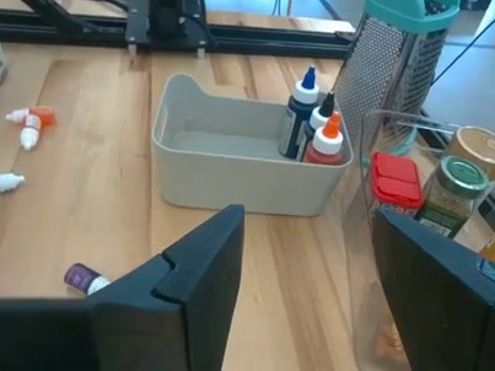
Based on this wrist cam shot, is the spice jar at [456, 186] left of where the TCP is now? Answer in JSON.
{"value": false}
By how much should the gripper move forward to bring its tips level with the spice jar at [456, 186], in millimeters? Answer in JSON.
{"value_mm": 221}
